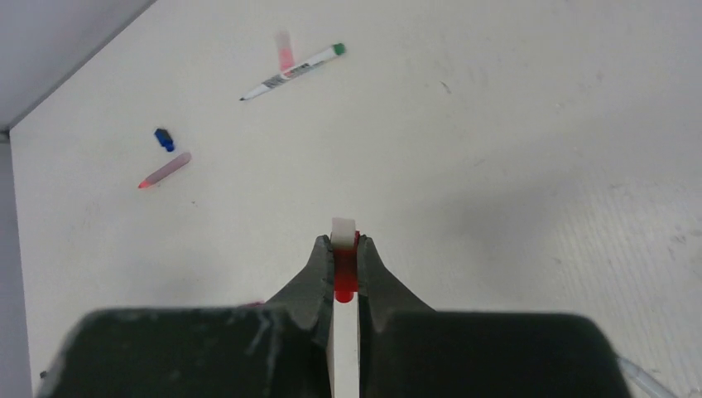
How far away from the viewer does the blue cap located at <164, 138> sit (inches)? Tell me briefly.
Depth: 17.6 inches.
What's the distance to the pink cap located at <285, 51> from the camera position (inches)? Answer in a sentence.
The camera is 14.7 inches from the pink cap located at <285, 51>.
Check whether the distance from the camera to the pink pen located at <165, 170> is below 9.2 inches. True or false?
false
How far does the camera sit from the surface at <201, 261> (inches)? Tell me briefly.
16.7 inches from the camera.
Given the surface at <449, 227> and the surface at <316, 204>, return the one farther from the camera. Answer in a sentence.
The surface at <316, 204> is more distant.
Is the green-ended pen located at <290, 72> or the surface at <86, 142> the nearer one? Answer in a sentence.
The green-ended pen located at <290, 72> is closer to the camera.
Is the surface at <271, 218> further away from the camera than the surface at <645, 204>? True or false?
true
